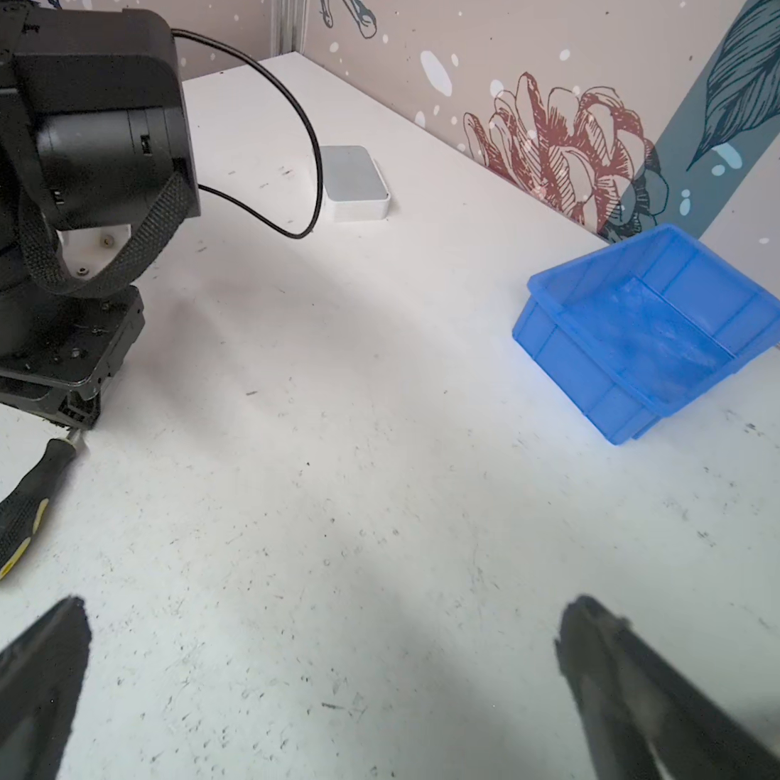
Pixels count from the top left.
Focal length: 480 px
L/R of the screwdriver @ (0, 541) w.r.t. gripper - Left.
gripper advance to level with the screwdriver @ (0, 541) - 12.2cm.
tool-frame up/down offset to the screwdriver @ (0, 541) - 11.2cm down.
